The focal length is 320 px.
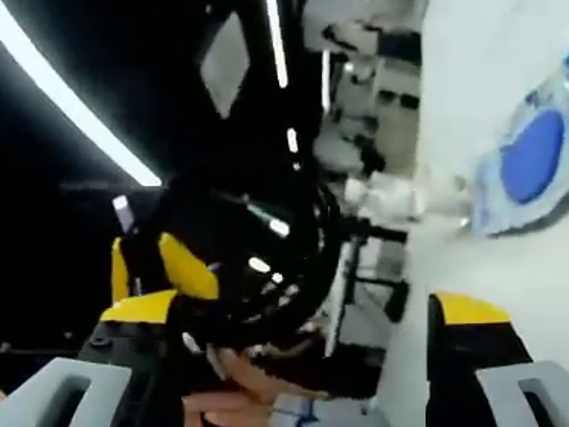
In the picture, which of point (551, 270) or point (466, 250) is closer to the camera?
point (551, 270)

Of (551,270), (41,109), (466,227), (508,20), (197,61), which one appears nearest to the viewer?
(551,270)

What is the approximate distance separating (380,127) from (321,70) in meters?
1.332

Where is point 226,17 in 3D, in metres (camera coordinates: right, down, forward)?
(-0.642, -2.041, 2.914)

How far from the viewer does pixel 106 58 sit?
2071 mm

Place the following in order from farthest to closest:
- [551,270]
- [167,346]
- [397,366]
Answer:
1. [397,366]
2. [551,270]
3. [167,346]

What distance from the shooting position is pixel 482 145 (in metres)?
0.372

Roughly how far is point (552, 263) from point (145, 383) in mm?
269

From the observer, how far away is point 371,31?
3016mm

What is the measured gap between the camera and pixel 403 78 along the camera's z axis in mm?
3774

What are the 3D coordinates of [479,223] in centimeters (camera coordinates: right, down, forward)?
(21.8, 2.0, 31.7)

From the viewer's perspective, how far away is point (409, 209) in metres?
0.404

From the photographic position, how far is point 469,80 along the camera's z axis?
1.458ft

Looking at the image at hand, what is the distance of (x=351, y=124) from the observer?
4.747 metres

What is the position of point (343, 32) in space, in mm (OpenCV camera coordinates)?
(666, -2001, 3151)

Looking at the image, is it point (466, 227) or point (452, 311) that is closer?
point (452, 311)

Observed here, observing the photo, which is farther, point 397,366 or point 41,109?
point 41,109

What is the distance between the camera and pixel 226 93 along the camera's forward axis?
10.803 ft

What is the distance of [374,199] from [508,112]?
210 mm

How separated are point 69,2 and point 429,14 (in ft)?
7.486

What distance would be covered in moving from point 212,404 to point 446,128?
0.606m

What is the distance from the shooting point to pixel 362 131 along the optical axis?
472.4 centimetres

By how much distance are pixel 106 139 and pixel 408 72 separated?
3571 millimetres
